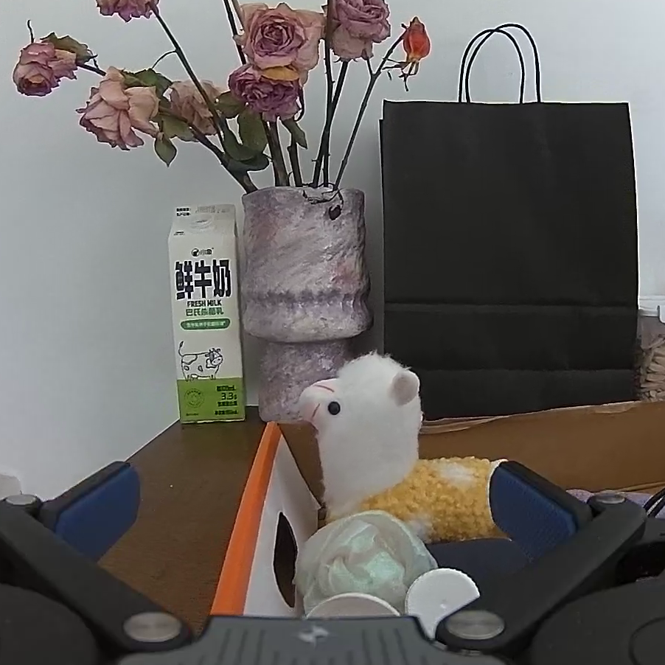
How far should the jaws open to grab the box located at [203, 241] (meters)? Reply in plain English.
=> Approximately 0.071 metres.
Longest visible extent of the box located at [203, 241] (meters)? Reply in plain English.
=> It's about 0.232 metres long.
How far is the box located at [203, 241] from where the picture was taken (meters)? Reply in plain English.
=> About 0.559 metres.
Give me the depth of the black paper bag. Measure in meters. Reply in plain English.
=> 0.491 metres, roughly.
